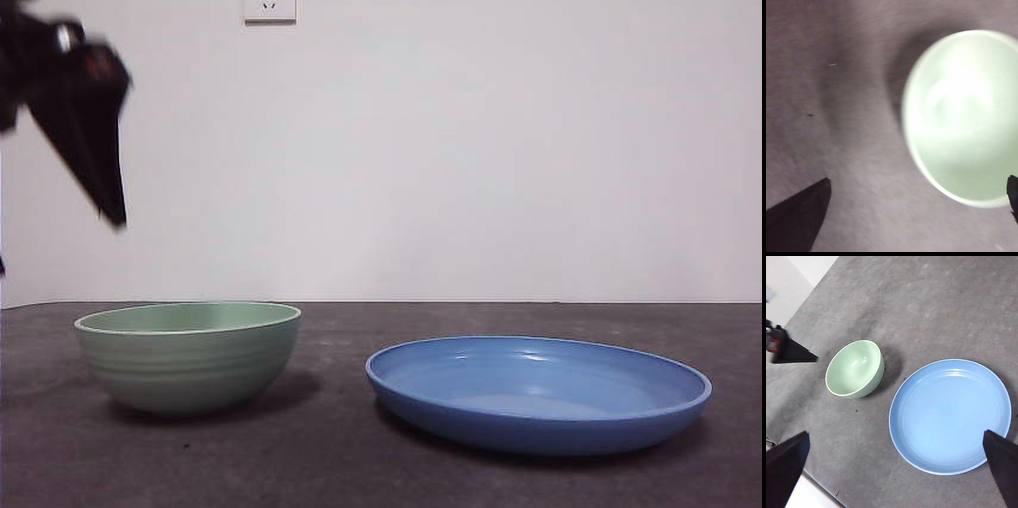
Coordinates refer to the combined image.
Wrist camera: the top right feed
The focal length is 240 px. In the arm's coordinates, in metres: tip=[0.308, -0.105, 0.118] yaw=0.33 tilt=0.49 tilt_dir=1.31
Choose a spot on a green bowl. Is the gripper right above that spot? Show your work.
Green bowl: at (979, 115)
Where the gripper would land: (890, 163)
Offset right in the picture ≈ 0.089 m
Offset up in the picture ≈ 0.046 m
Picture right, in the arm's axes = (cos(yaw), sin(yaw)) = (cos(0.33), sin(0.33)) = (0.946, 0.324)
Picture up, in the arm's axes = (-sin(yaw), cos(yaw)) = (-0.324, 0.946)
Move = offset right × picture right + offset up × picture up = 0.089 × (0.946, 0.324) + 0.046 × (-0.324, 0.946) = (0.069, 0.072) m
New position = tip + move = (0.308, -0.105) + (0.069, 0.072) = (0.377, -0.033) m
Length of the move = √(0.069² + 0.072²) = 0.100 m
Lined up (within 0.02 m)? 0.100 ≥ 0.02, so no
